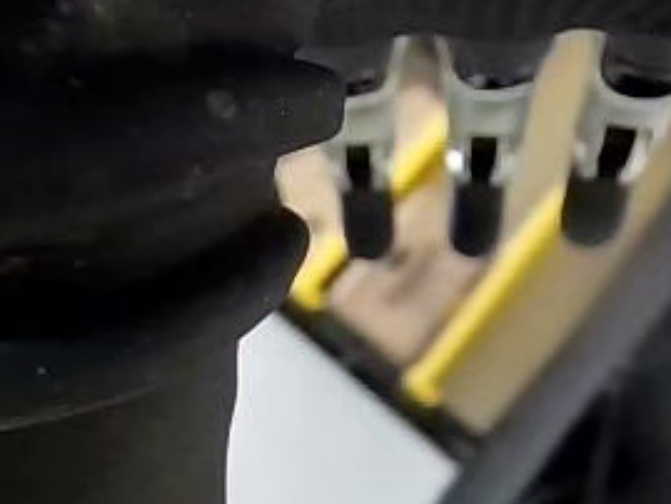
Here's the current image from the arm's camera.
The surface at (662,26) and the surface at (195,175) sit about 6 centimetres from each other.
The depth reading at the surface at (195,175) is 6 centimetres.
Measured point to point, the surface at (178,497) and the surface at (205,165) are 3 centimetres apart.
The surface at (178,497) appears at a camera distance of 7 centimetres.
